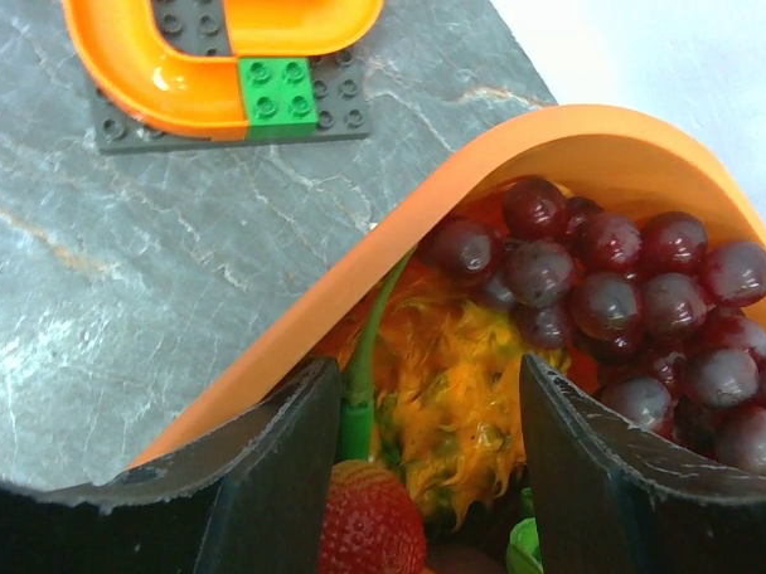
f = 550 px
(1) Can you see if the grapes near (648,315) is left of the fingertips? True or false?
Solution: False.
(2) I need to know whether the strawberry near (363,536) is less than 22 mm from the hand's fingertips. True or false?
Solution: False.
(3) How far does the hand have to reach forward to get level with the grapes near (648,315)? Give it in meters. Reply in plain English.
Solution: The approach-axis offset between the TCP and the grapes near (648,315) is 0.020 m.
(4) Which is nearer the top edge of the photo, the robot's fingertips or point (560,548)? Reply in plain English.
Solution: The robot's fingertips are nearer the top of the photo than point (560,548).
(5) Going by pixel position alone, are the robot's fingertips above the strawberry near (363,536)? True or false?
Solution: True.
